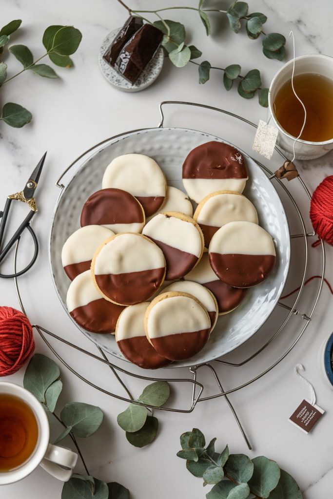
Q1. How far from the camera would you say the chocolate bar piece seen at (x=138, y=52) is, in cm? Answer in JSON.
A1. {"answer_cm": 80.9}

Q2. distance camera the chocolate-dipped cookie half seen at (x=128, y=268)
[cm] Answer in JSON.
A2. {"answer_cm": 76.6}

Q3. I'm checking: the tea bag string seen at (x=297, y=98) further than 50cm from the camera? Answer in JSON.
A3. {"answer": true}

Q4. Find the distance between the chocolate bar piece seen at (x=138, y=52) and the speckled ceramic dish seen at (x=171, y=167). [cm] Answer in JSON.
A4. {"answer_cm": 12.5}

Q5. Find the distance between the speckled ceramic dish seen at (x=171, y=167) and the camera. [cm] Answer in JSON.
A5. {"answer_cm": 82.4}

Q6. Camera distance of the round wire trivet seen at (x=196, y=368), in cm? Answer in JSON.
A6. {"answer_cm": 81.2}

Q7. Estimate the true distance between the tea bag string seen at (x=297, y=98) and the round wire trivet seen at (x=196, y=368). [cm] Answer in JSON.
A7. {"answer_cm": 30.3}

